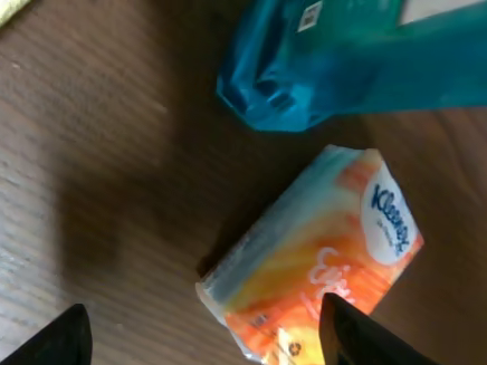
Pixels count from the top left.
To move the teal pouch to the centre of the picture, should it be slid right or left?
left
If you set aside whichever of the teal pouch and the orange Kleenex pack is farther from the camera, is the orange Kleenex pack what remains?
no
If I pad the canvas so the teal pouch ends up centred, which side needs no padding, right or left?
left
